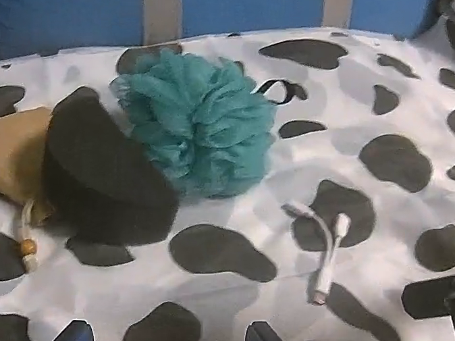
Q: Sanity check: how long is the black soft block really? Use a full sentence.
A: Tip to tip, the black soft block measures about 11.2 cm.
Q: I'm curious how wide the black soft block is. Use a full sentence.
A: The black soft block measures 7.8 cm across.
